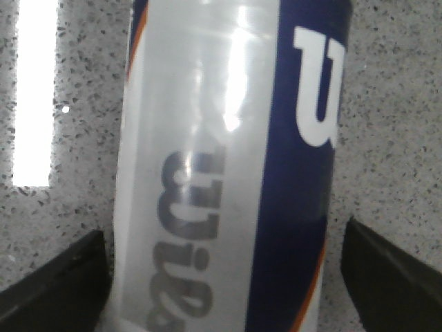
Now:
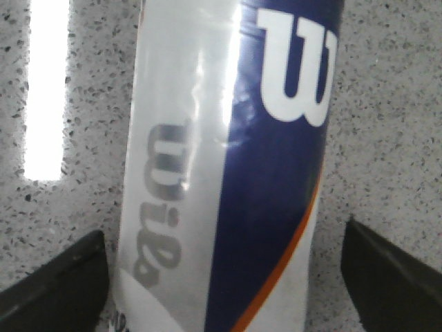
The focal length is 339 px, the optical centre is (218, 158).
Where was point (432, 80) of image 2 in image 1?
[424, 86]
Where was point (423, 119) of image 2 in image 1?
[415, 127]
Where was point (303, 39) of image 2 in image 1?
moved
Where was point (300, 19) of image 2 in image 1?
moved
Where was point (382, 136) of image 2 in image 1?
[372, 146]
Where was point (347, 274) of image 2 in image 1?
on the gripper
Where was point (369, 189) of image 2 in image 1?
[359, 202]
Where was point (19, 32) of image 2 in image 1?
out of view
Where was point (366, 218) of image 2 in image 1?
hidden
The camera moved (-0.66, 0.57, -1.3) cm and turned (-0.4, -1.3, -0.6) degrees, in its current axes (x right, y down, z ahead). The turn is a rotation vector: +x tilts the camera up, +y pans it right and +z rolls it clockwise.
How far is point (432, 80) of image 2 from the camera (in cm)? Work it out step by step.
Match in image 1: (424, 86)
Lens distortion: small
With the camera's turn undone = (424, 86) rotated by (0.4, 1.3, 0.6) degrees = (436, 85)
Parallax in y = 85 - 80 = 5 px, too small to triangulate
Estimated depth: about 19.9 cm
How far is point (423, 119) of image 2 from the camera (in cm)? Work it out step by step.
Match in image 1: (415, 127)
Lens distortion: small
With the camera's turn undone = (415, 127) rotated by (0.4, 1.3, 0.6) degrees = (426, 126)
Parallax in y = 126 - 119 = 7 px, too small to triangulate
Estimated depth: about 20.0 cm
